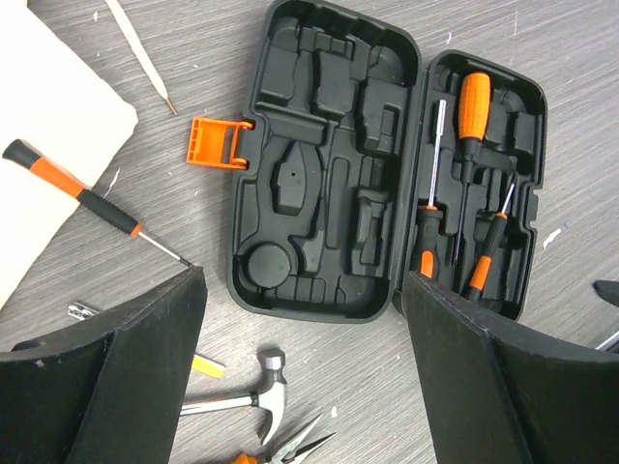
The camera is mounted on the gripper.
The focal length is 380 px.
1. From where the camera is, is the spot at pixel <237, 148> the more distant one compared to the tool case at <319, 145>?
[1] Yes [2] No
[2]
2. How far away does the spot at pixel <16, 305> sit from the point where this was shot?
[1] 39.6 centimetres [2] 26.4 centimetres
[2]
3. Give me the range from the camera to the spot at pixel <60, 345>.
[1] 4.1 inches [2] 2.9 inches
[2]
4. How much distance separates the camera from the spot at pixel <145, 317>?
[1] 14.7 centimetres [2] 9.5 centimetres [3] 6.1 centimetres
[2]
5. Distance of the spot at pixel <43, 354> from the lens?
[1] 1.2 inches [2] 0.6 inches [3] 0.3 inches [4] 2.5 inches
[4]
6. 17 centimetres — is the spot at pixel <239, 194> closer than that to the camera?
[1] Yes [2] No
[2]
